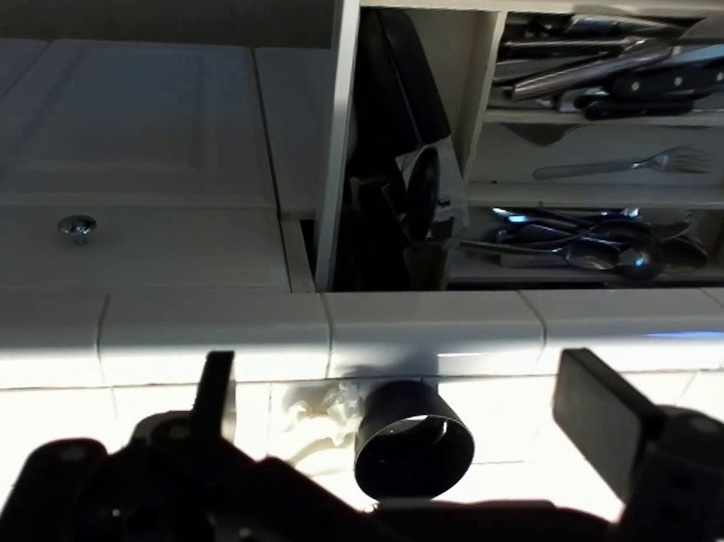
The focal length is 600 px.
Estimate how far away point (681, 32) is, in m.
0.45
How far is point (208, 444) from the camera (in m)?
0.11
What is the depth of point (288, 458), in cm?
47.8
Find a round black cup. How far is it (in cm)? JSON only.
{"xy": [414, 441], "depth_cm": 46.7}
